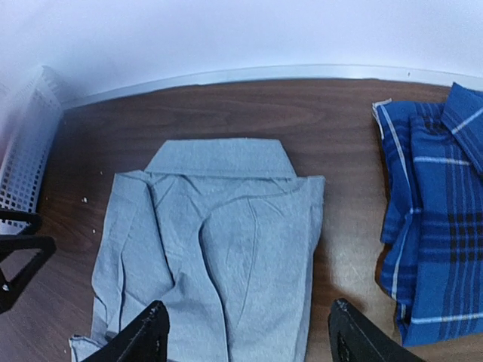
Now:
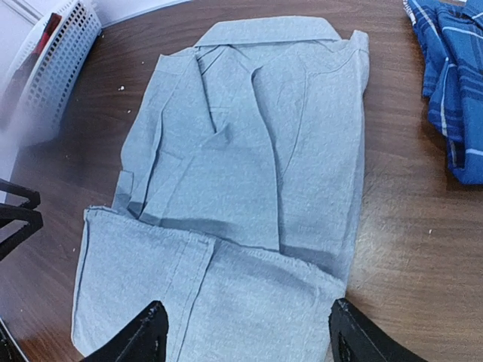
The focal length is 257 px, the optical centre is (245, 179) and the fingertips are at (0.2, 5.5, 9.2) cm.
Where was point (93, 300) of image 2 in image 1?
out of view
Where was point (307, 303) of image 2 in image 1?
out of view
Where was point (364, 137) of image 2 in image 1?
[310, 300]
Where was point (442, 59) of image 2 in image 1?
[407, 208]
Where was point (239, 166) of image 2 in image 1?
[193, 326]
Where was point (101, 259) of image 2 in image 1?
out of view
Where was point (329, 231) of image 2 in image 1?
out of view
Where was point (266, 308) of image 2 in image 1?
out of view
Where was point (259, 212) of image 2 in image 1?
out of view
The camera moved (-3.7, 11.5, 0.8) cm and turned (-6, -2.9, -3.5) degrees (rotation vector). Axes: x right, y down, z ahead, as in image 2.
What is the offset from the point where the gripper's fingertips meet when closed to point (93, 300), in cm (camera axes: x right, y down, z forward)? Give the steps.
In image 1: out of view, so can't triangulate
Depth ≈ 20.4 cm
Right of the camera ≈ -15.0 cm
Down from the camera ≈ 12.0 cm
Offset = (right, down, depth) − fingertips = (-15.0, 12.0, 20.4) − (0.2, 5.5, 9.2) = (-15.2, 6.5, 11.2) cm
Between the fingers? no
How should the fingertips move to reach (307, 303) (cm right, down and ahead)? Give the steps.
In image 1: out of view, so can't triangulate
Depth ≈ 15.2 cm
Right of the camera ≈ 4.1 cm
Down from the camera ≈ 8.2 cm
Offset = (right, down, depth) − fingertips = (4.1, 8.2, 15.2) − (0.2, 5.5, 9.2) = (3.9, 2.7, 6.0) cm
Between the fingers? no
